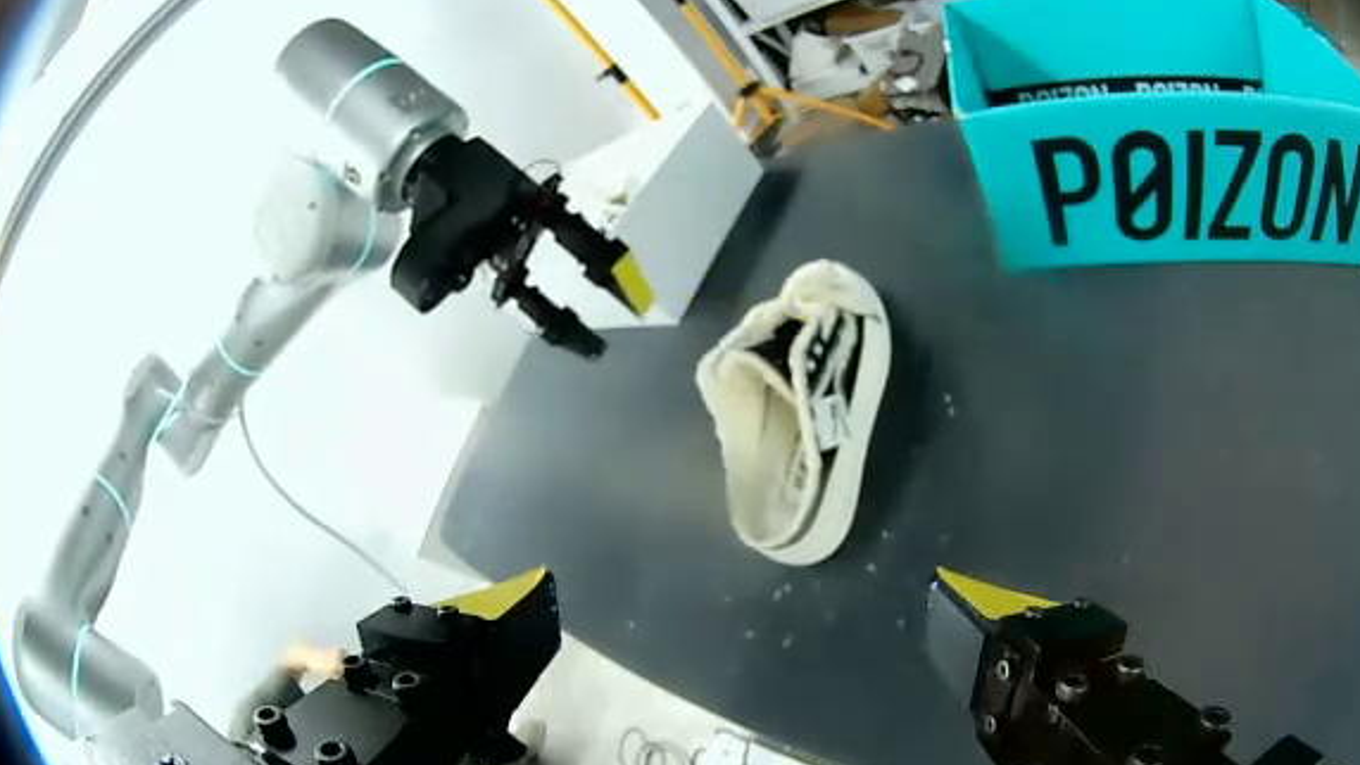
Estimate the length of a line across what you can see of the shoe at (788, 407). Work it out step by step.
Physical span ~ 13.3 cm
Edges: (698, 386), (872, 427)
Span in the image = sqrt((872 - 698)**2 + (427 - 386)**2) = 179 px
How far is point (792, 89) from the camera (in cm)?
235.8
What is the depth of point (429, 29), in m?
1.185
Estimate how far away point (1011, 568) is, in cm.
26.8
